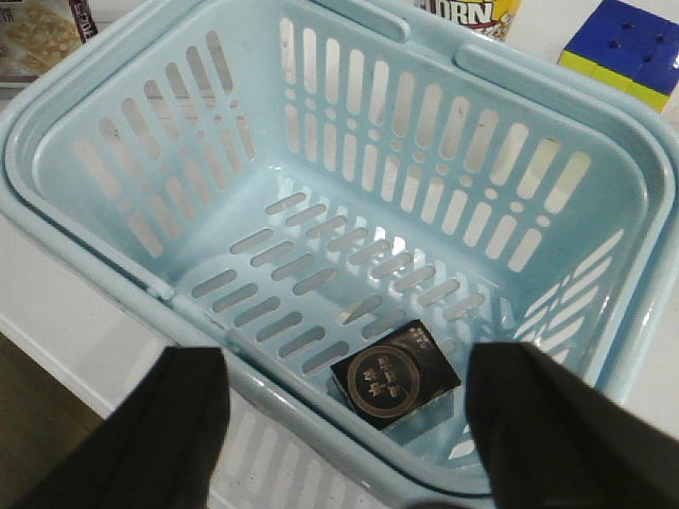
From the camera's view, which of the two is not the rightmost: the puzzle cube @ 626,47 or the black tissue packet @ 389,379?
The black tissue packet.
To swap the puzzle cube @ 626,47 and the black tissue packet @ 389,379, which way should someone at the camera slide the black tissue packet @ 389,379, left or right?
Right.
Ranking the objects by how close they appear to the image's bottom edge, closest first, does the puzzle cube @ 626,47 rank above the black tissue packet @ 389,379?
No.
